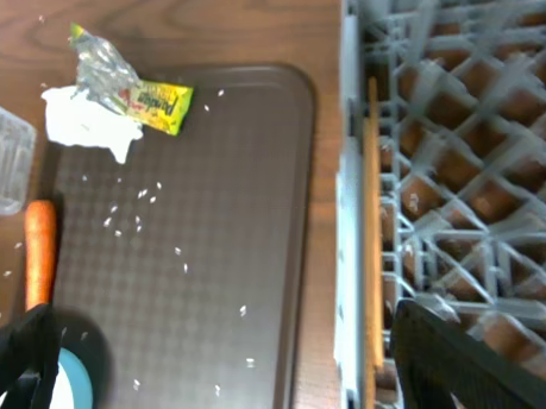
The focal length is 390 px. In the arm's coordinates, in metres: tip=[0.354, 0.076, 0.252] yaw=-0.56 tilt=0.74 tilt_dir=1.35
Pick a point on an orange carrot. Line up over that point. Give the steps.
Orange carrot: pixel (39, 213)
Where the gripper would land: (316, 307)
Offset right in the picture ≈ -0.278 m
Offset up in the picture ≈ 0.091 m
Picture right, in the arm's axes = (cos(yaw), sin(yaw)) = (cos(-0.56), sin(-0.56)) = (0.847, -0.531)
Picture up, in the arm's axes = (-sin(yaw), cos(yaw)) = (0.531, 0.847)
Move = offset right · picture right + offset up · picture up = -0.278 · (0.847, -0.531) + 0.091 · (0.531, 0.847) = (-0.187, 0.225) m
Target = tip + move = (0.354, 0.076) + (-0.187, 0.225) = (0.167, 0.301) m
Distance to move = √((-0.187)² + 0.225²) = 0.293 m
Already lined up (within 0.02 m)? 0.293 ≥ 0.02, so no
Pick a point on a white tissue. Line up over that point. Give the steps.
White tissue: pixel (85, 125)
Where the gripper would land: (316, 307)
Offset right in the picture ≈ -0.239 m
Offset up in the picture ≈ 0.190 m
Picture right, in the arm's axes = (cos(yaw), sin(yaw)) = (cos(-0.56), sin(-0.56)) = (0.847, -0.531)
Picture up, in the arm's axes = (-sin(yaw), cos(yaw)) = (0.531, 0.847)
Move = offset right · picture right + offset up · picture up = -0.239 · (0.847, -0.531) + 0.190 · (0.531, 0.847) = (-0.102, 0.288) m
Target = tip + move = (0.354, 0.076) + (-0.102, 0.288) = (0.252, 0.364) m
Distance to move = √((-0.102)² + 0.288²) = 0.306 m
Already lined up (within 0.02 m)? 0.306 ≥ 0.02, so no
